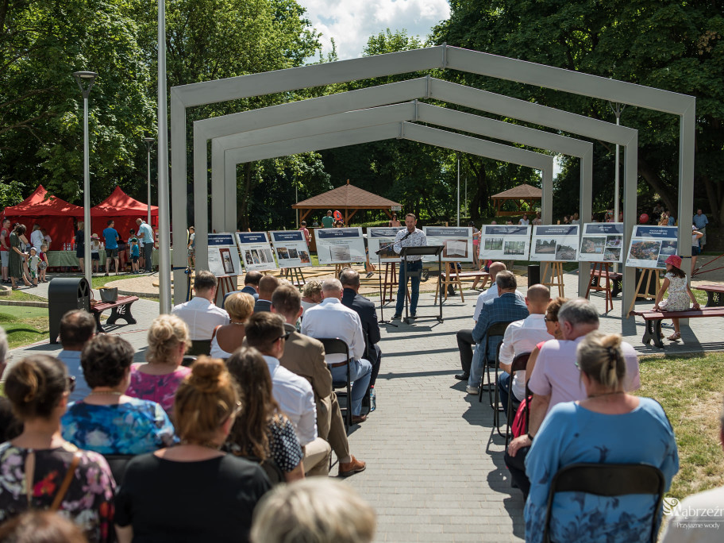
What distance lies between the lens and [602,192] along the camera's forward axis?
40477 mm

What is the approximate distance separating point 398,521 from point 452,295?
13832 millimetres

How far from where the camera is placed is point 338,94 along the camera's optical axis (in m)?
13.2

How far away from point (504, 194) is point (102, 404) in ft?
130

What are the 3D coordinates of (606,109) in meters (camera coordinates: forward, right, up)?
(30.83, 10.34, 6.84)

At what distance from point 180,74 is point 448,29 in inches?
511

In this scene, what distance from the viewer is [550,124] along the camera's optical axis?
1425 cm

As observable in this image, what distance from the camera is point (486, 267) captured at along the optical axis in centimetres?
1680

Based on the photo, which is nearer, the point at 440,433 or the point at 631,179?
the point at 440,433

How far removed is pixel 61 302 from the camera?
442 inches

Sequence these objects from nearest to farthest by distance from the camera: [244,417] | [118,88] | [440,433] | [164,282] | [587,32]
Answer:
[244,417], [440,433], [164,282], [118,88], [587,32]

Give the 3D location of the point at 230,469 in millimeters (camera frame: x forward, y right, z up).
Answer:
(2629, -479, -722)

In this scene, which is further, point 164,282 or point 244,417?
point 164,282

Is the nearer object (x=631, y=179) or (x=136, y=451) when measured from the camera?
(x=136, y=451)

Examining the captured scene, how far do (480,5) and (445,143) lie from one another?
16190 millimetres

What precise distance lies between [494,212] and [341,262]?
38.2 metres

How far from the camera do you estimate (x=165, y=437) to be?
3.35 metres

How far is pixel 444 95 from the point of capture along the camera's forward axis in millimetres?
13339

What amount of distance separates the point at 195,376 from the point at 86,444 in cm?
87

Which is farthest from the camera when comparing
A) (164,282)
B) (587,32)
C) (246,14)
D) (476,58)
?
(246,14)

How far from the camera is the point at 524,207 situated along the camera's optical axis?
54772 millimetres

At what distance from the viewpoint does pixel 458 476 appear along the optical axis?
5.53 m

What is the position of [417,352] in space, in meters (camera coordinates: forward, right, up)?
(10.79, 0.82, -1.21)
